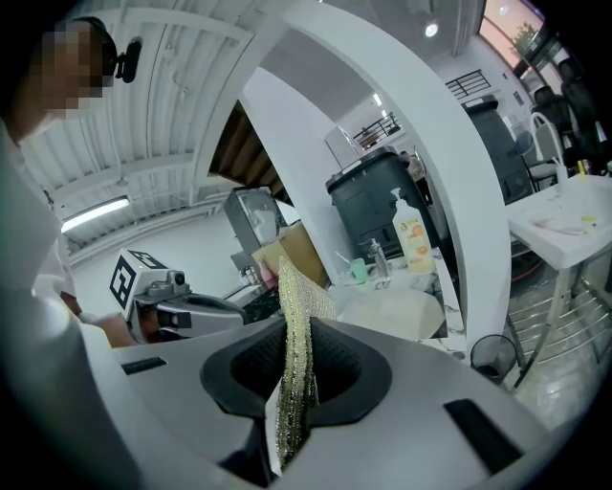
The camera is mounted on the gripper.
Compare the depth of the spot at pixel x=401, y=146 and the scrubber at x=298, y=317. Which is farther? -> the spot at pixel x=401, y=146
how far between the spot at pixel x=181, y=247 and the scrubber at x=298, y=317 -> 3.61 m
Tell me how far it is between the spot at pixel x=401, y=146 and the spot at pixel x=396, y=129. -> 1.48 m
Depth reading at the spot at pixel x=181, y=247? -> 2.57 m
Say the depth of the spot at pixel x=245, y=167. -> 2.23 m
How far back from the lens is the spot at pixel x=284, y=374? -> 0.09 m
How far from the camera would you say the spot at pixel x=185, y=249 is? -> 2.63 m
